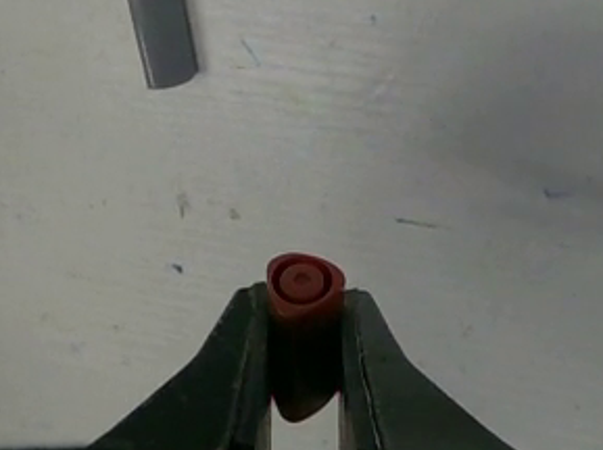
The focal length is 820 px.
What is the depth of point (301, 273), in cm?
13.4
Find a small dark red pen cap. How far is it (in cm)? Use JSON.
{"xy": [305, 286], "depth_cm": 13.2}
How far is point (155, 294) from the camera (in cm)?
23.2
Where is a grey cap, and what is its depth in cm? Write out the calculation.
Pixel: (159, 19)
Opposite edges: (133, 25), (189, 14)
Span in pixels = sqrt((189 - 133)**2 + (25 - 14)**2) = 57 px
Physical span ~ 1.3 cm
Distance = focal length * physical span / span in pixels = 820 * 1.3 / 57 = 18.7 cm
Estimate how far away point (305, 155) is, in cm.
19.5
